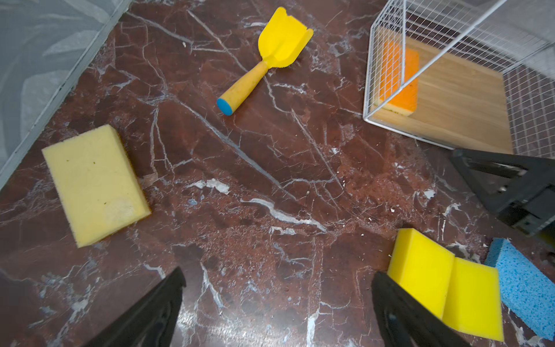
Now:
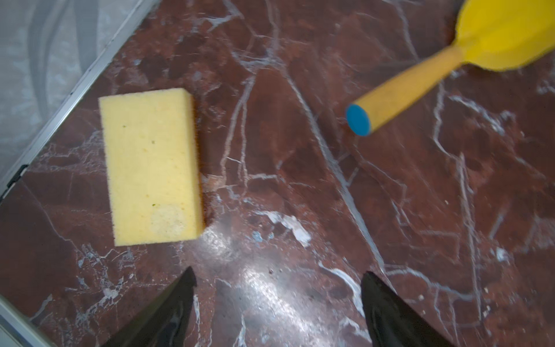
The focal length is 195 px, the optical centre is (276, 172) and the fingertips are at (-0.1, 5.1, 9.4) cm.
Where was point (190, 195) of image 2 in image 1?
[132, 186]
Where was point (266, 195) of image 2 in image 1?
[190, 173]
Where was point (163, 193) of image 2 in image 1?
[111, 193]
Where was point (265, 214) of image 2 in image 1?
[193, 185]
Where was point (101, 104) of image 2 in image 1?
[44, 152]
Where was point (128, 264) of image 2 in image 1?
[92, 271]
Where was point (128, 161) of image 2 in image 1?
[76, 182]
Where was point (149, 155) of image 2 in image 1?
[93, 172]
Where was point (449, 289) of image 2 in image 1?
[320, 180]
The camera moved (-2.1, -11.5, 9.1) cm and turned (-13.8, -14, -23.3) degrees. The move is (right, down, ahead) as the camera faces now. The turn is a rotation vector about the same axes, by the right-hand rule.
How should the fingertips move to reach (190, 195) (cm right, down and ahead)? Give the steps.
In image 1: (132, 186)
Lens distortion: small
With the camera's turn undone = (132, 186) rotated by (13.8, 14, 23.3) degrees = (205, 97)
Shift in y = 97 - 195 = -98 px
Pixels from centre = 97 - 172 = -75 px
Depth = (focal length × move down - pixels from centre × move ahead) / shift = (195 × (-11.5) - (-75) × 9.1) / (-98) = (-2242.5 - (-682.5)) / (-98) = -1560 / (-98) = 15.9 cm
Right of the camera = (x - centre x) × depth / focal length = (190 - 276) × 15.9 / 195 = -7.0 cm
Down from the camera = (y - centre y) × depth / focal length = (195 - 172) × 15.9 / 195 = 1.9 cm
Offset = (right, down, depth) - fingertips = (-7.0, 1.9, 15.9) - (-0.1, 5.1, 9.4) = (-6.9, -3.2, 6.5) cm
Would closing now pinch that exact spot? no
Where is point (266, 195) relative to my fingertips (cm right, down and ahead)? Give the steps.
In image 1: (190, 173)
Lens distortion: small
With the camera's turn undone = (190, 173) rotated by (13.8, 14, 23.3) degrees = (254, 104)
Shift in y = 104 - 195 = -91 px
Pixels from centre = 104 - 172 = -68 px
Depth = (focal length × move down - pixels from centre × move ahead) / shift = (195 × (-11.5) - (-68) × 9.1) / (-91) = (-2242.5 - (-618.8)) / (-91) = -1623.7 / (-91) = 17.8 cm
Right of the camera = (x - centre x) × depth / focal length = (266 - 276) × 17.8 / 195 = -0.9 cm
Down from the camera = (y - centre y) × depth / focal length = (195 - 172) × 17.8 / 195 = 2.1 cm
Offset = (right, down, depth) - fingertips = (-0.9, 2.1, 17.8) - (-0.1, 5.1, 9.4) = (-0.8, -3.0, 8.4) cm
Would closing now pinch that exact spot? no
